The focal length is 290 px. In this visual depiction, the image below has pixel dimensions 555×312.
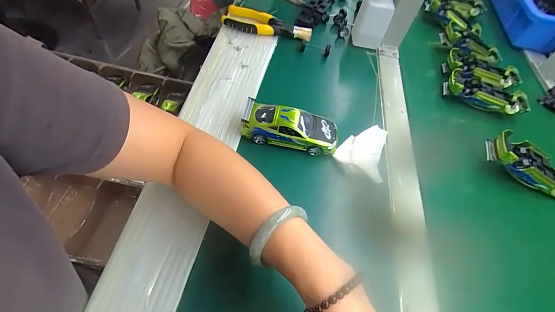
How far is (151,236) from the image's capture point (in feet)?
0.982

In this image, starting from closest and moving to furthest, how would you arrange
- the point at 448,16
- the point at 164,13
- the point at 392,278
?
the point at 392,278 → the point at 448,16 → the point at 164,13

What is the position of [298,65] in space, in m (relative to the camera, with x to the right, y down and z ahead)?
(0.041, -0.171, 0.546)

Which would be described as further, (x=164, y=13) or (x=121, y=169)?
(x=164, y=13)

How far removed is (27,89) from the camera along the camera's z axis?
0.575 feet

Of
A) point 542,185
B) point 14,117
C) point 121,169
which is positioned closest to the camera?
point 14,117

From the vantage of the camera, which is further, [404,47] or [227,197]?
[404,47]

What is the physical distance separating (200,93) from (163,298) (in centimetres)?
28.5

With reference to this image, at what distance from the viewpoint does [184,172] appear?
28.5 cm

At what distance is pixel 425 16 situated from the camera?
66.0 centimetres

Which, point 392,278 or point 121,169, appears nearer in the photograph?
point 121,169

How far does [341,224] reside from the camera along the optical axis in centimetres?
36.3

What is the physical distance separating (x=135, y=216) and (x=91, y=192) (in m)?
0.346

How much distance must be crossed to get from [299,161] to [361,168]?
0.083 m

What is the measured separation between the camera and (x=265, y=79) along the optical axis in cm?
55.5

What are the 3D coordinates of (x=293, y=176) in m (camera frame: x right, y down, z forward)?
(0.022, 0.028, 0.382)

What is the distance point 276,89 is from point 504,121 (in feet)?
1.314

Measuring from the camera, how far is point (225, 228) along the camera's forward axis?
0.283 m

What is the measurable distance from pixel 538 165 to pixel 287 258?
0.407 m

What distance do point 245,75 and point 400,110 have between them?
26.1cm

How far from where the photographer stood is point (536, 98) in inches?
21.75

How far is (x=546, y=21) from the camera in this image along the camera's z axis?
58.7cm

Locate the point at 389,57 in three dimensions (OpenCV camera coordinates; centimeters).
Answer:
(21.8, -19.1, 55.5)
